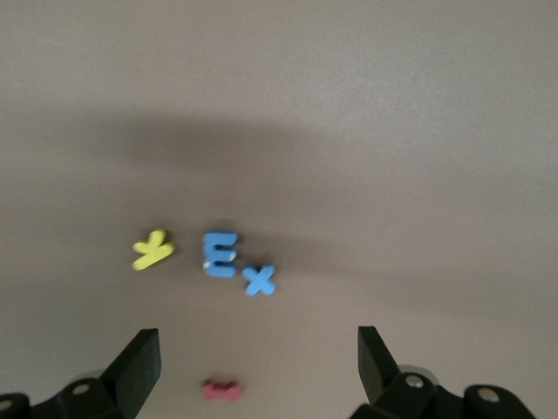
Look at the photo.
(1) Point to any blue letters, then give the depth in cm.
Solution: (214, 255), 27 centimetres
